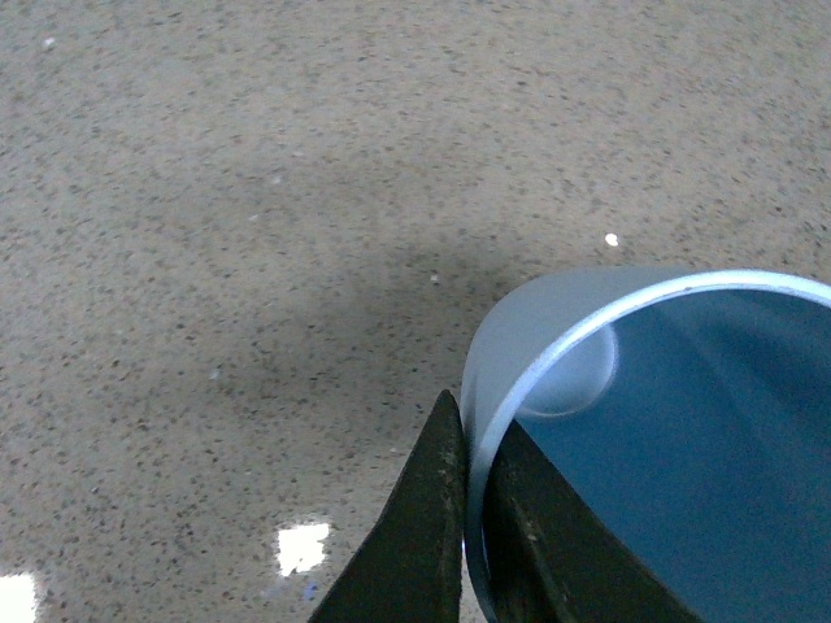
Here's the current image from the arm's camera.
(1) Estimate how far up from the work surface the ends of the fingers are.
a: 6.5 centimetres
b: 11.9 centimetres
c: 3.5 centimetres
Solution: b
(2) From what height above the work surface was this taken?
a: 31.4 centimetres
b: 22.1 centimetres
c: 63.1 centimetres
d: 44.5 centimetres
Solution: b
